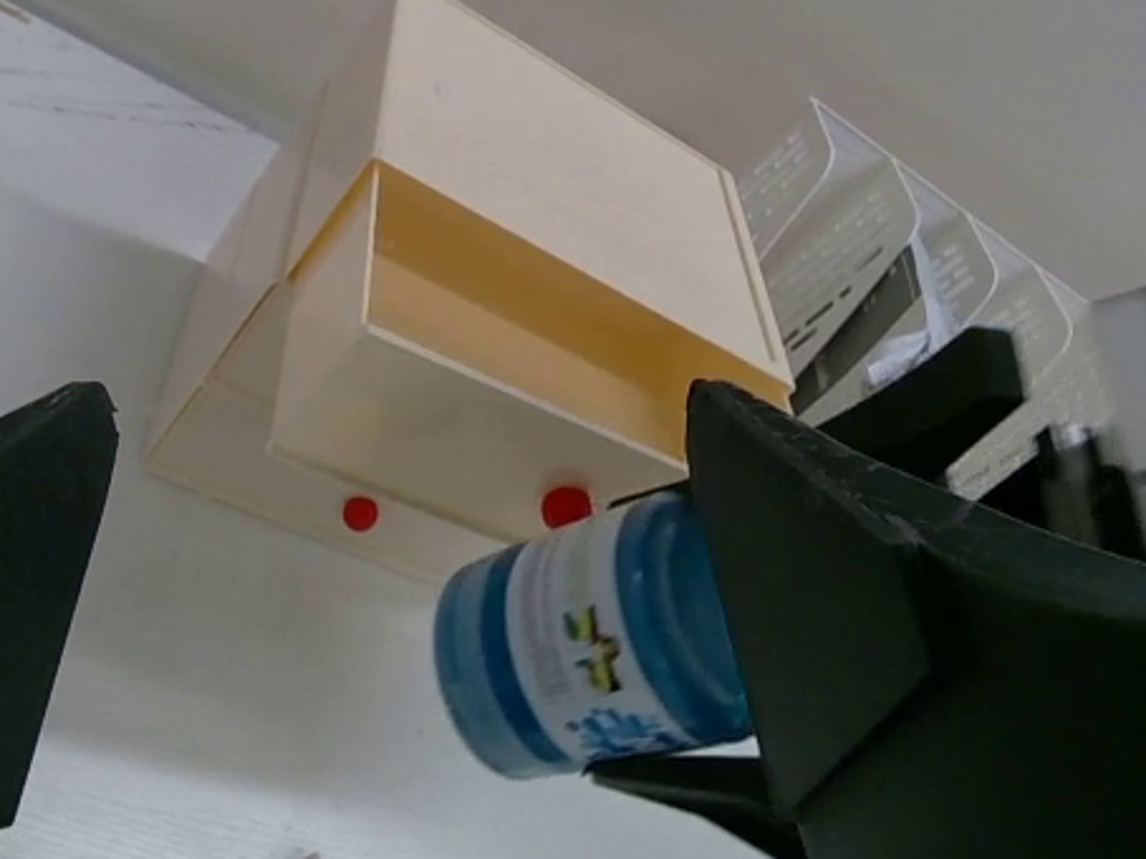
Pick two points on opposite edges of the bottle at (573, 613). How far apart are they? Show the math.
Real span ≈ 5.8 cm
Opposite edges: (552, 532), (611, 760)
Apparent span = √((611 - 552)² + (760 - 532)²) = 236 px
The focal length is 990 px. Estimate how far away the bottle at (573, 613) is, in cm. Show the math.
Depth = focal length · real span / apparent span = 990 · 5.8 / 236 = 24.3 cm
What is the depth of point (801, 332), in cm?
70.0
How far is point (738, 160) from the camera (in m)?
0.80
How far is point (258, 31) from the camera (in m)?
0.73
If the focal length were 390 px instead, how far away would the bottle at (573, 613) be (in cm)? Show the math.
Depth = focal length · real span / apparent span = 390 · 5.8 / 236 = 9.6 cm
